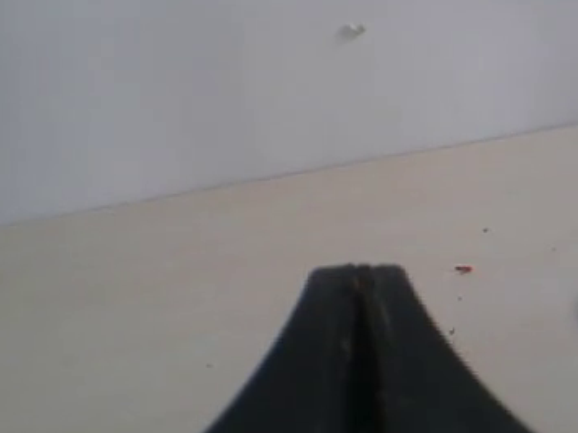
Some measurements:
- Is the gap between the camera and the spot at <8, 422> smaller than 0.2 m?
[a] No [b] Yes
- a
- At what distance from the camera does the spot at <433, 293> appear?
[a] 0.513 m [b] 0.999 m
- a
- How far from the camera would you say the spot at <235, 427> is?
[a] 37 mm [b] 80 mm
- b
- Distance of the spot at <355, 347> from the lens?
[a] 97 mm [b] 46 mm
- a
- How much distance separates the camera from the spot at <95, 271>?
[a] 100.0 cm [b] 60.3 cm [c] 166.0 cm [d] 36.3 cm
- b
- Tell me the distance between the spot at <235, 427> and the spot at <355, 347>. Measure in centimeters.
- 2.2 cm.
